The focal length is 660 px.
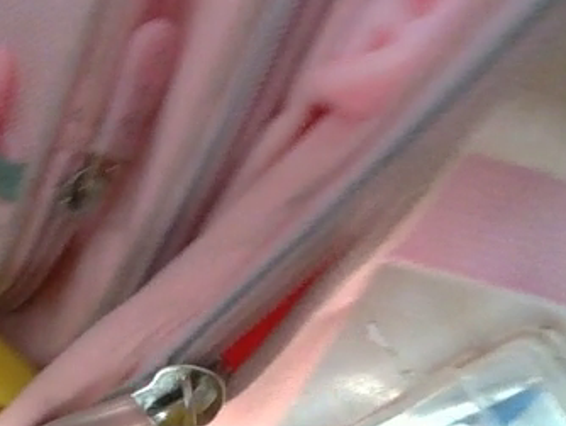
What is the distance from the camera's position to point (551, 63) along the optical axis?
0.179 m

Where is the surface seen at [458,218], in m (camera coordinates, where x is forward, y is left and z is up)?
(0.194, -0.048, -0.002)

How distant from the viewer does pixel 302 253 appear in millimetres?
102

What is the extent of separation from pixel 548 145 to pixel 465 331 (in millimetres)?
56

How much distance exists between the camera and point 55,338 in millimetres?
154

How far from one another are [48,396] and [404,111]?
3.24 inches

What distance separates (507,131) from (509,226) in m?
0.025

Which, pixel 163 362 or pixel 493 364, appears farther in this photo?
pixel 493 364

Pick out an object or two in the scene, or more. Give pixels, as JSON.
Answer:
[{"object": "metal slider", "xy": [182, 396]}]

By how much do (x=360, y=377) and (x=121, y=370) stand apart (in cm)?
11.8

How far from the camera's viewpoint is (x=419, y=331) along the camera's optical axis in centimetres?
20.3

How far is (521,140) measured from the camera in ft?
0.604

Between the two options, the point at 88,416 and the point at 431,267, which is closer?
the point at 88,416

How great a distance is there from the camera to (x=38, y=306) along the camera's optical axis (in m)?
0.161

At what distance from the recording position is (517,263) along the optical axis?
0.614ft

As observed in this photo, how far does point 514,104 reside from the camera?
18.4cm

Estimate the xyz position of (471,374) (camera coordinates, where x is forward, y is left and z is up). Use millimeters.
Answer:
(195, -52, -45)
